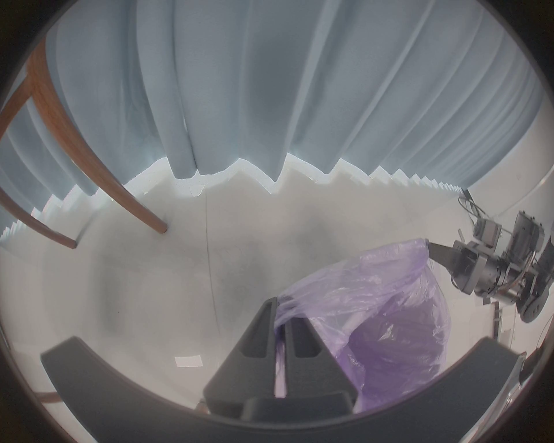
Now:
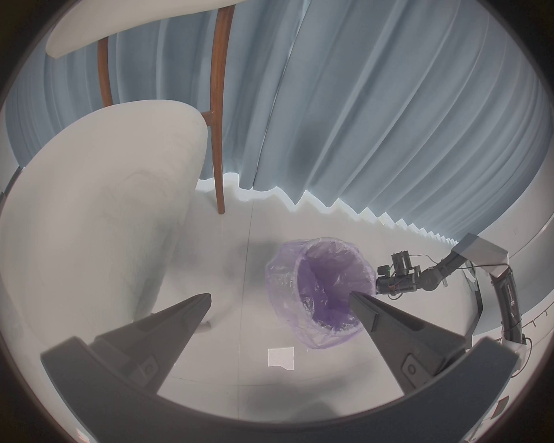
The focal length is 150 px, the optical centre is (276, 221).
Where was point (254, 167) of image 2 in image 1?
[181, 136]
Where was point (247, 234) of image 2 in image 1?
[206, 257]
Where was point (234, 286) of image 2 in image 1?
[208, 348]
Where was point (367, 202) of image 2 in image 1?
[380, 159]
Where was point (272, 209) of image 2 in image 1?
[239, 199]
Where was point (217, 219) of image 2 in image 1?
[154, 243]
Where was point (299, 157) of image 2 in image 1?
[262, 95]
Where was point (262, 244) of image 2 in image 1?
[233, 267]
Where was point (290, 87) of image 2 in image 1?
out of view
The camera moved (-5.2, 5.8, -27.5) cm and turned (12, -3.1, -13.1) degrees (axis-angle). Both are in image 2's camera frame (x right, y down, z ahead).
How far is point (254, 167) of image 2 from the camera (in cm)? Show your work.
In image 1: (181, 136)
Lens distortion: too large to triangulate
Depth ≈ 56.8 cm
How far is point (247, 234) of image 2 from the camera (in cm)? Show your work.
In image 1: (206, 257)
Lens distortion: too large to triangulate
Depth ≈ 58.2 cm
